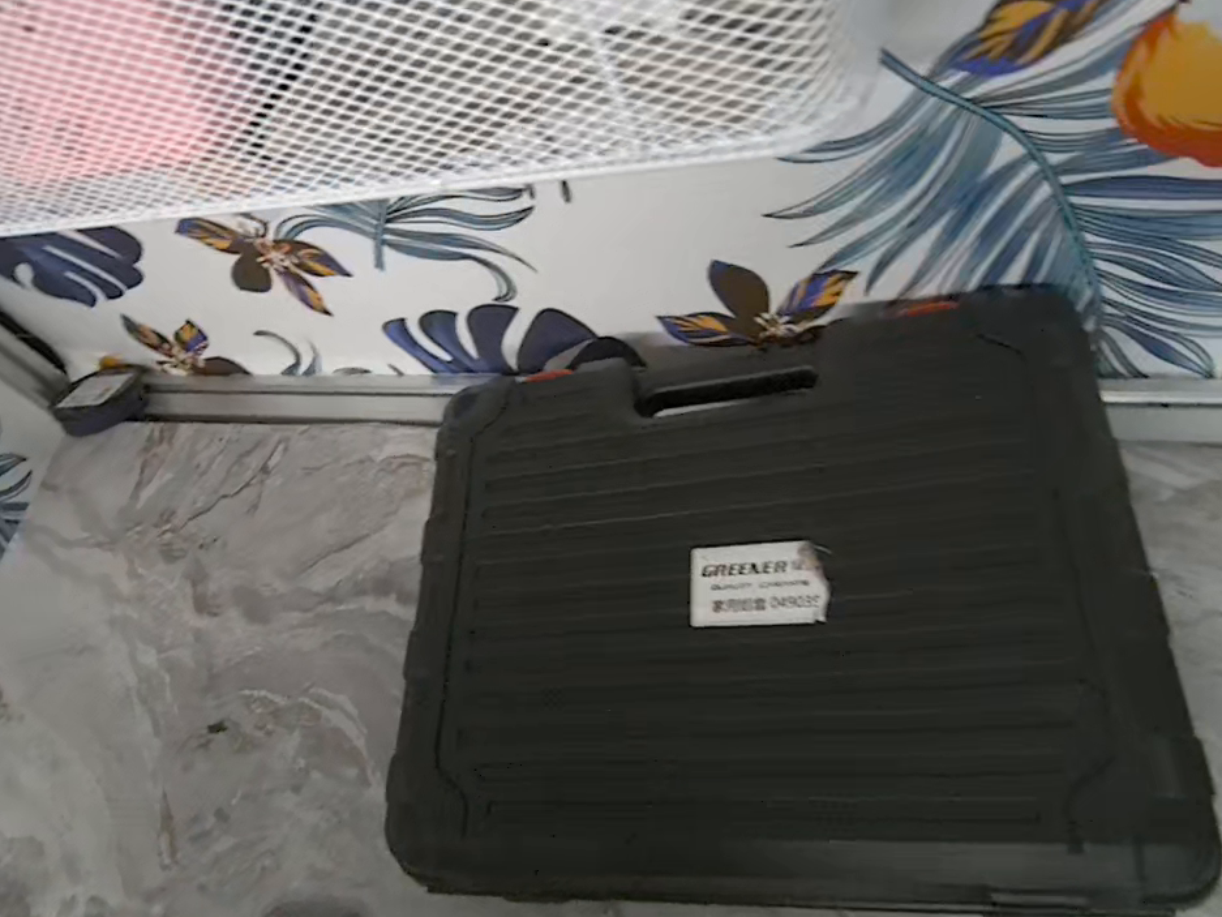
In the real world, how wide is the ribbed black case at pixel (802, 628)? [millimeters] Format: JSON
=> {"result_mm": 369}
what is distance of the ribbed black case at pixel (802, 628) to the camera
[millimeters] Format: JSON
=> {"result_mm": 426}
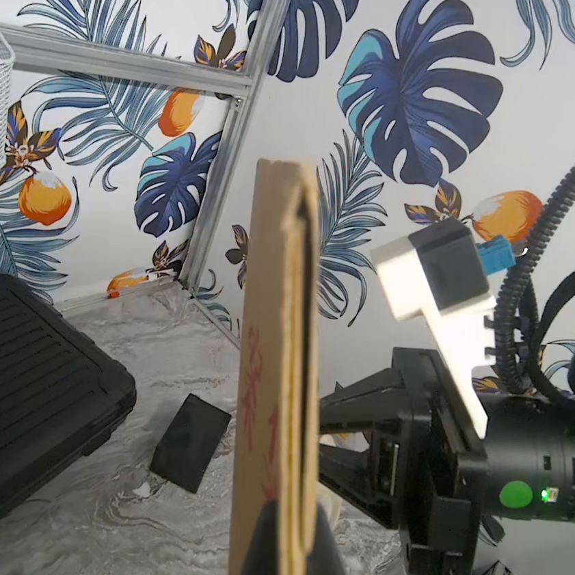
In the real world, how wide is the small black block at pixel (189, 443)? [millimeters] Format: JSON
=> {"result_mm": 69}
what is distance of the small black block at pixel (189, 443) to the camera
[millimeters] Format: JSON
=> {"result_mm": 599}
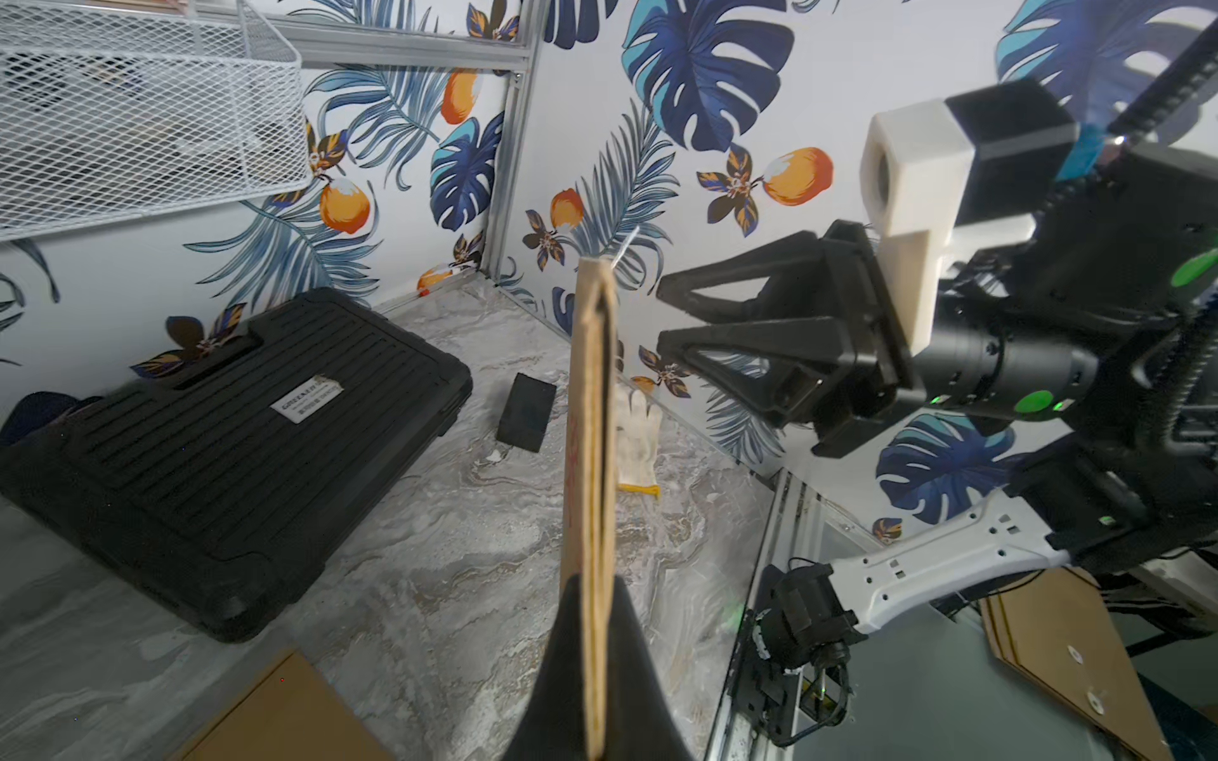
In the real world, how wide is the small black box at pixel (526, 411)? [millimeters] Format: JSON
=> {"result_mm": 70}
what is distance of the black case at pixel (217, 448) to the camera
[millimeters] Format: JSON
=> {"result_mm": 432}
